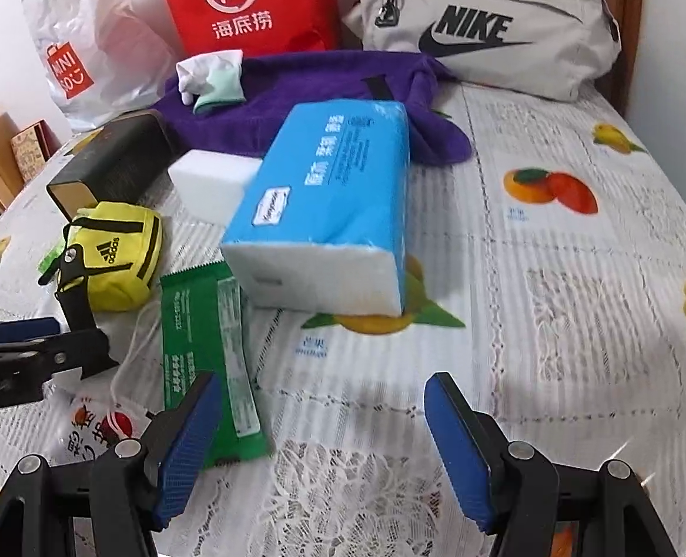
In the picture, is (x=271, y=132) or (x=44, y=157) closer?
(x=271, y=132)

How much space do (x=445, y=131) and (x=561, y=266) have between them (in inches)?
5.73

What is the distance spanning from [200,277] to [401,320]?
127mm

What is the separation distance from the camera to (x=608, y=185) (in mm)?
252

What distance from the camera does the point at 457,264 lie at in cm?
21.6

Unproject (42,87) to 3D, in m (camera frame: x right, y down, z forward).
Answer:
(-0.738, -0.486, 0.569)

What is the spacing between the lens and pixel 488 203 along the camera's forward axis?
0.812 ft

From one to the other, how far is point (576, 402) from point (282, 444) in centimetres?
14.9

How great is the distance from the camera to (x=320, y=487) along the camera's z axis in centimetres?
14.2

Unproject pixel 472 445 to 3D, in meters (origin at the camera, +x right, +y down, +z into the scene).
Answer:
(0.030, 0.038, 0.073)

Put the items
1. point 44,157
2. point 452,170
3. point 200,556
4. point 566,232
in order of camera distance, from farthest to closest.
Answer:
point 44,157 → point 452,170 → point 566,232 → point 200,556

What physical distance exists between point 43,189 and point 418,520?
59.5 centimetres

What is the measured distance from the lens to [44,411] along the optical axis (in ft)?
0.566

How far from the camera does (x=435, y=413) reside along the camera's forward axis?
0.100m

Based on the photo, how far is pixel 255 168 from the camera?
8.73 inches

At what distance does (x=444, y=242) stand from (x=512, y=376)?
0.099m

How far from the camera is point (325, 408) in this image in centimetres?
16.8

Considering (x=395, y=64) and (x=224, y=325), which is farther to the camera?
(x=395, y=64)

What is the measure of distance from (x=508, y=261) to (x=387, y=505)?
0.158 metres

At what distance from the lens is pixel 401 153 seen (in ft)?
0.667

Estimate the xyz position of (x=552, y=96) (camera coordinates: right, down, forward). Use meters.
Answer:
(0.268, -0.229, 0.359)

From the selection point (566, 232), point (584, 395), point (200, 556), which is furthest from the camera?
point (566, 232)
